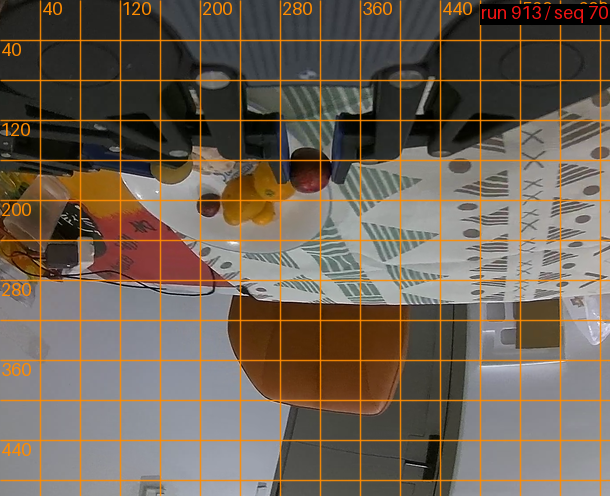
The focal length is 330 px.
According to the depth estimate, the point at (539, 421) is 108 cm from the camera.
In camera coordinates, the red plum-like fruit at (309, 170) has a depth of 14 cm.
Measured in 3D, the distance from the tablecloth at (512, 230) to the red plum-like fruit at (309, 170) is 25 cm.
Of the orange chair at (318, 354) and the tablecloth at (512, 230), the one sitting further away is the orange chair.
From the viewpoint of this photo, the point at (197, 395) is 109 cm away.
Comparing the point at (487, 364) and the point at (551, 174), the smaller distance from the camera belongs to the point at (551, 174).
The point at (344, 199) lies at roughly 31 cm from the camera.
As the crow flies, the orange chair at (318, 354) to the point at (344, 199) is 57 cm.
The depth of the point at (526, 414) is 113 cm.
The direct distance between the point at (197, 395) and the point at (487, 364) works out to 129 cm.
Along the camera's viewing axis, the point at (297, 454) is 148 cm out.
